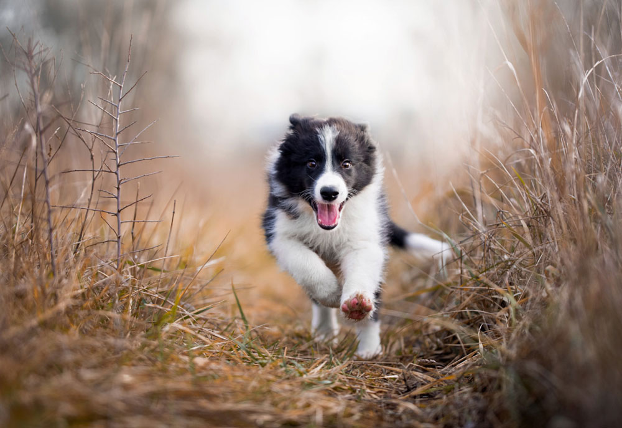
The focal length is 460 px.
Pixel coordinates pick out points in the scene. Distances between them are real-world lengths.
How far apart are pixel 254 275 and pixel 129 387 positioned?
4152 millimetres

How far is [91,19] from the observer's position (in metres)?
4.91

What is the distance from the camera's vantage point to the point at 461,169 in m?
4.22

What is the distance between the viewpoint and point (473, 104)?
134 inches

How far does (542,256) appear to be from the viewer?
2.25m

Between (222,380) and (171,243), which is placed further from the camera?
(171,243)

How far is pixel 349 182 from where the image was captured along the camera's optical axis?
3141 millimetres

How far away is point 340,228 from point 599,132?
161cm

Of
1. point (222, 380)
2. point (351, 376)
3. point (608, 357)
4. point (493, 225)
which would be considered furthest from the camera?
point (493, 225)

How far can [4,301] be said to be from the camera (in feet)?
5.50

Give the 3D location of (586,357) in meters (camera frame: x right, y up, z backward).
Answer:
(0.80, -0.41, -1.33)

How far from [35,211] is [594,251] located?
240 centimetres

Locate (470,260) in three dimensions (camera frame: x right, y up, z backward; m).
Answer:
(1.03, -0.30, -2.97)

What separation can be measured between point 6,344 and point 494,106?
3.42 metres

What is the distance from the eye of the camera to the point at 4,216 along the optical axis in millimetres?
2418

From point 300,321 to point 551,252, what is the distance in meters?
2.27

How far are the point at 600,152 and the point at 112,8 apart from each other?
4064 millimetres

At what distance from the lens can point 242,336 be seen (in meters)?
2.55

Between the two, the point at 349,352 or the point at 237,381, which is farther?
the point at 349,352

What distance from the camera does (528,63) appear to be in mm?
3316

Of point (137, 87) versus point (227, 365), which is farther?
point (137, 87)

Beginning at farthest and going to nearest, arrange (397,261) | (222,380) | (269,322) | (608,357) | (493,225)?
1. (397,261)
2. (269,322)
3. (493,225)
4. (222,380)
5. (608,357)

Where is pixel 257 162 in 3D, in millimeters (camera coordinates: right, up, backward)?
(-1532, 1470, -13070)
